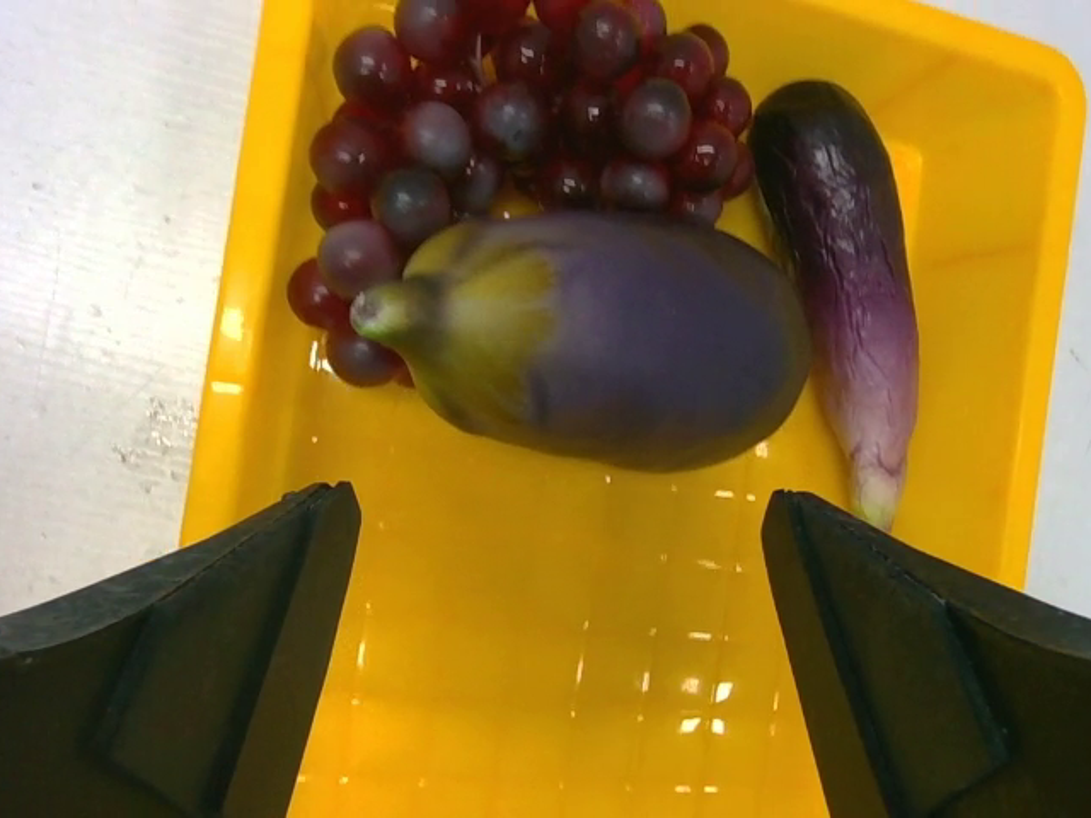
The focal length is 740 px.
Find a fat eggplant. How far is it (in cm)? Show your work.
Position in the image: (623, 341)
Edge pixels: (558, 455), (606, 213)
Span in the image = √((606 - 558)² + (455 - 213)²) = 247 px
Real span ≈ 5.6 cm
Distance = focal length · real span / span in the image = 740 · 5.6 / 247 = 16.8 cm
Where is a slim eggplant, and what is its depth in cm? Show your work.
Position in the image: (844, 239)
Edge pixels: (798, 83), (907, 458)
Span in the image = √((907 - 798)² + (458 - 83)²) = 391 px
Real span ≈ 13.4 cm
Distance = focal length · real span / span in the image = 740 · 13.4 / 391 = 25.4 cm
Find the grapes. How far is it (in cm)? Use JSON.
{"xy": [522, 103], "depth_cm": 19.7}
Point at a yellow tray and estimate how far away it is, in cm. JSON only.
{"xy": [537, 665], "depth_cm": 25.7}
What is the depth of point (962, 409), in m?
0.255
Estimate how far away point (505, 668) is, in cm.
25.5
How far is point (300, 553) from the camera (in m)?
0.120
